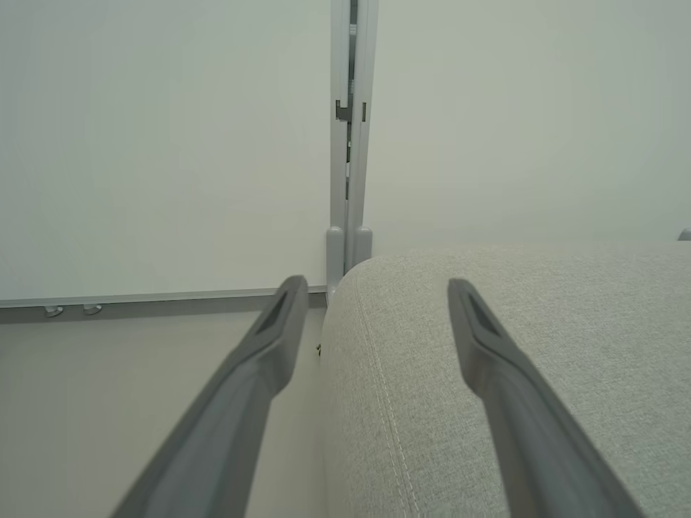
**depth of the seat at column 586, row 360**
27.3 cm.

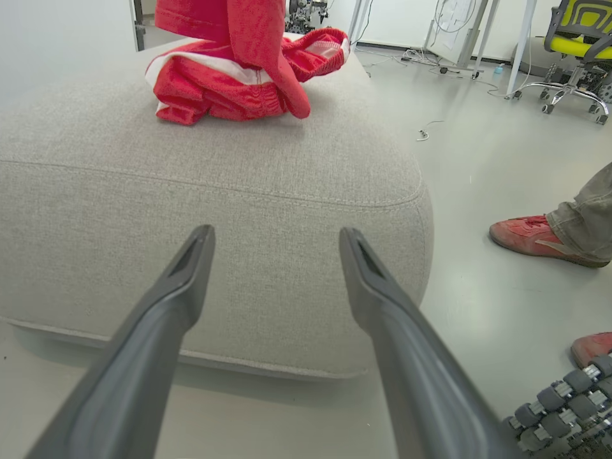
**depth of the seat at column 178, row 204**
26.0 cm.

